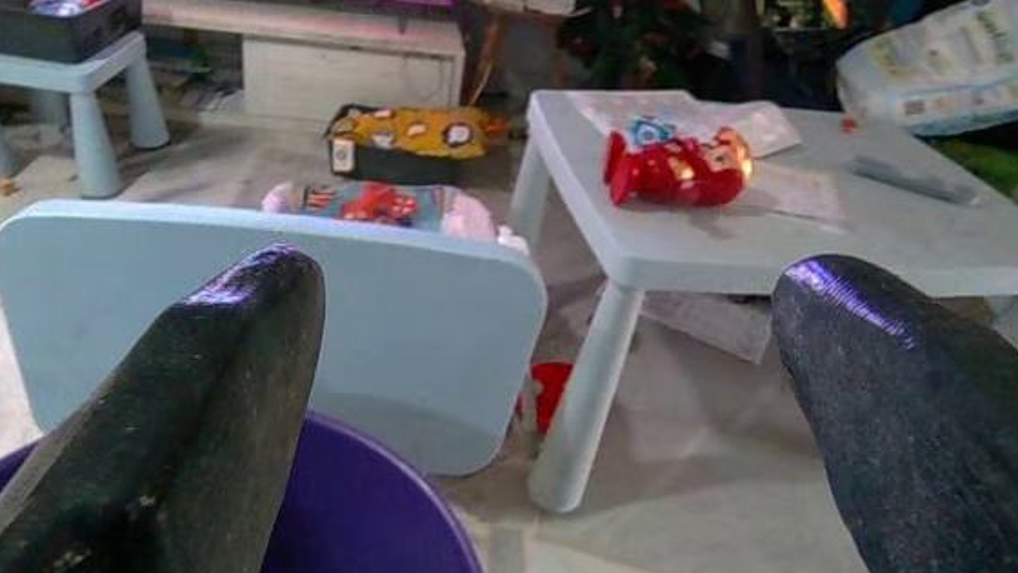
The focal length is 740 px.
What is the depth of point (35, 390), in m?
0.53
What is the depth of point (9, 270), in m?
0.49
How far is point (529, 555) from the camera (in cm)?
102.8
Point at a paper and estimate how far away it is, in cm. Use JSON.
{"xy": [769, 133], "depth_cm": 117.2}
